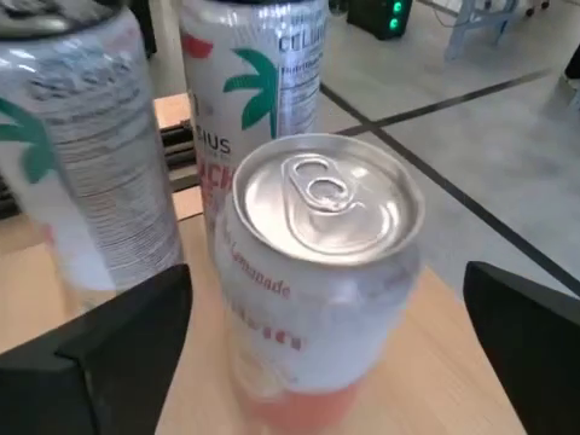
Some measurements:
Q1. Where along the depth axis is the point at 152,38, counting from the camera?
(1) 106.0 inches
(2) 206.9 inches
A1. (1) 106.0 inches

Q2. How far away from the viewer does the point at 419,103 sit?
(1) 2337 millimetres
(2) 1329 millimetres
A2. (1) 2337 millimetres

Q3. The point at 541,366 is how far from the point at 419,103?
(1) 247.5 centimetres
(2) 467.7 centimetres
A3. (1) 247.5 centimetres

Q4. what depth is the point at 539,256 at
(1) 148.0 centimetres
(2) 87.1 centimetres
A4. (1) 148.0 centimetres

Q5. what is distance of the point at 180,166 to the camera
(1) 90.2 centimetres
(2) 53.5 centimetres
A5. (2) 53.5 centimetres

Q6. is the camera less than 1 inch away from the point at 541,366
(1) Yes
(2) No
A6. (2) No

